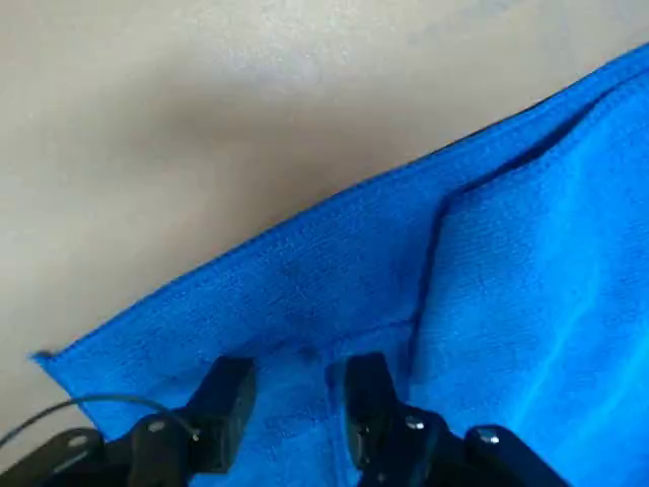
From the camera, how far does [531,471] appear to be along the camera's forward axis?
0.274ft

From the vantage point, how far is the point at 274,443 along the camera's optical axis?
18.1 cm

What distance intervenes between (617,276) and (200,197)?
0.560 ft

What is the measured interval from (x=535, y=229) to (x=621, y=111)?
2.13 inches

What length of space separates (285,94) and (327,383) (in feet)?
0.388

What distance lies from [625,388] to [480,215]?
12.8 centimetres

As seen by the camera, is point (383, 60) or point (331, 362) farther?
point (331, 362)

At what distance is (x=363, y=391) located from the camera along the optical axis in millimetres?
119

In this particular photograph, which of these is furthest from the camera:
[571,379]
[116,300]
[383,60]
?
[571,379]

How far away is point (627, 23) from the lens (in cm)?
13.6

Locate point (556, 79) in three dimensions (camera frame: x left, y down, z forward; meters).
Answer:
(-0.083, -0.061, 0.140)

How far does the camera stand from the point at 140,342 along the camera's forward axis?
15.7 cm

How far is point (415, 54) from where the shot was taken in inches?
5.23

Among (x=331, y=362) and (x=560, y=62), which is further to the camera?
(x=331, y=362)

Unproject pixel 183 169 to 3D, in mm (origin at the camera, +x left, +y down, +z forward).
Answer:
(51, -28, 138)

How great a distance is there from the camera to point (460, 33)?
13.2 cm

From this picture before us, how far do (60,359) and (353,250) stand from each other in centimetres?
12.6

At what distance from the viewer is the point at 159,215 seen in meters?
0.143

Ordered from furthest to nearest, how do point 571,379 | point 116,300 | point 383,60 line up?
point 571,379, point 116,300, point 383,60

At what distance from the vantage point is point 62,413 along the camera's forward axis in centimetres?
16.8

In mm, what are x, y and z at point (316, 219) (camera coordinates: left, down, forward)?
(4, -10, 147)

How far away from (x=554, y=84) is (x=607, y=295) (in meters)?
0.091

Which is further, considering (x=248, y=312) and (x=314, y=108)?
(x=248, y=312)
